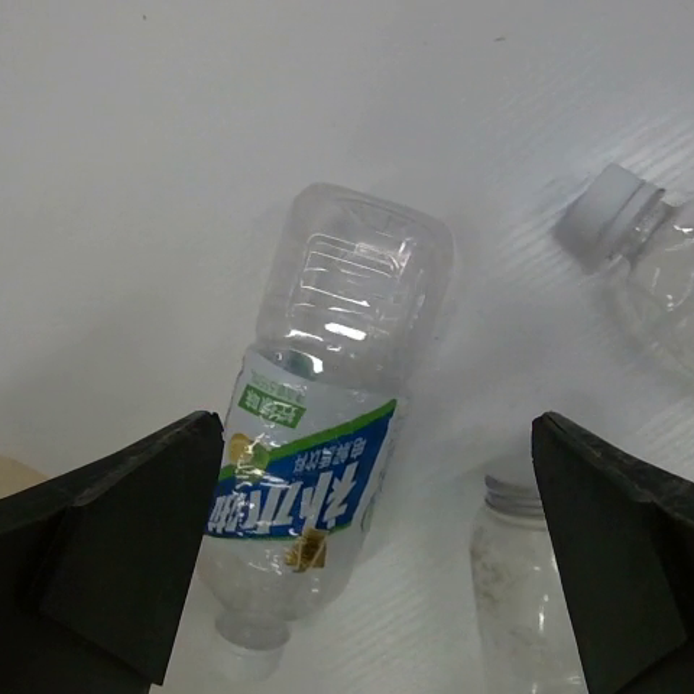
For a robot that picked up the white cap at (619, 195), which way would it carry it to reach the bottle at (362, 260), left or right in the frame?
left
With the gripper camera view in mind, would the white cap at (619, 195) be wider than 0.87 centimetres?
yes
